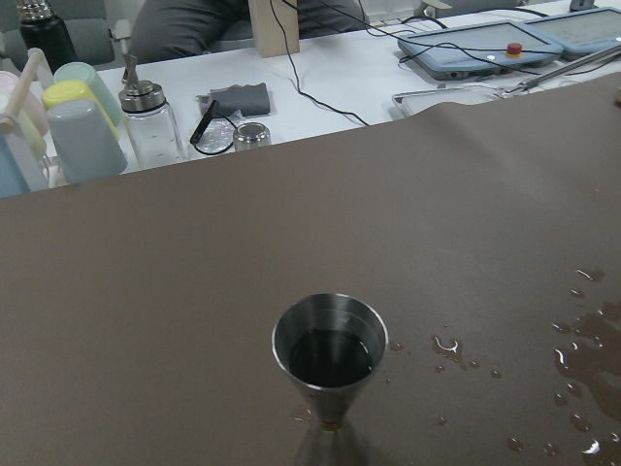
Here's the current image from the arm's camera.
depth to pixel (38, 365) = 318 mm.
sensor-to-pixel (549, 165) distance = 480 mm.
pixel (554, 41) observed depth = 983 mm.
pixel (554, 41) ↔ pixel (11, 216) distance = 1069 mm.
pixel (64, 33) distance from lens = 740 mm.
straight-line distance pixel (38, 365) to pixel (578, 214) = 465 mm.
